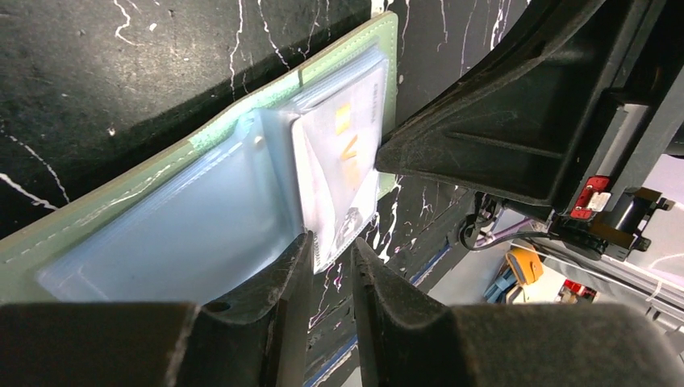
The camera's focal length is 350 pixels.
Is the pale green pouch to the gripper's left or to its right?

Left

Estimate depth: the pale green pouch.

Approximately 3.4 inches

